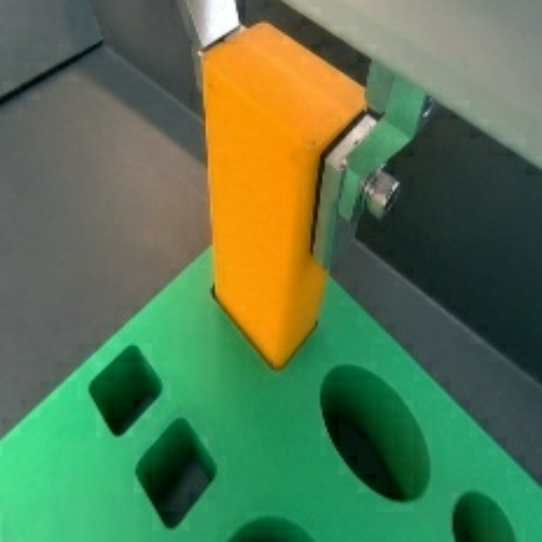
Question: Estimate depth: point x=211, y=167. Give it in inches. Just the number.
Answer: 5.6

Question: What's the camera's distance to point x=218, y=43 (inches)? Just the number.
Answer: 5.0

Question: Is point x=267, y=360 or is point x=85, y=484 the farther one from the camera?
Answer: point x=267, y=360

